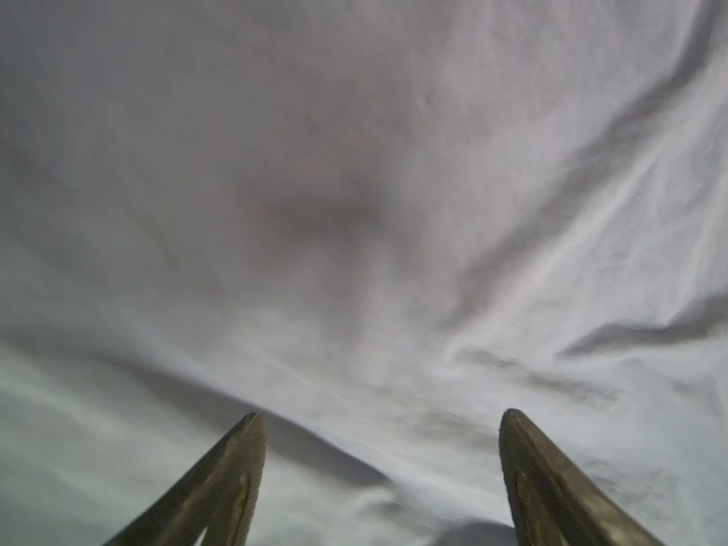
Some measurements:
I want the one farther from the camera, point <649, 280> or point <222, 238>. Reply in plain English.
I think point <649, 280>.
I want the one farther from the camera, point <662, 408> or point <433, 445>. Reply in plain English.
I think point <662, 408>.
What is the true 3D distance from point <662, 408> to point <222, 238>? Answer in mm. Reply in plain English.
My estimate is 311 millimetres.
What depth would a depth sensor at the camera report for point <387, 432>? Answer in mm. Reply in plain English.
That's 165 millimetres.
What's the range from the camera to point <401, 376>? Answer in mm. Reply in plain English.
Its depth is about 162 millimetres.
Distance of point <649, 280> relative to point <497, 497>? Answer in mm. Reply in plain English.
Roughly 162 millimetres in a straight line.
What's the depth of point <497, 497> in this frame? Answer in mm. Reply in plain English.
Estimated at 184 millimetres.
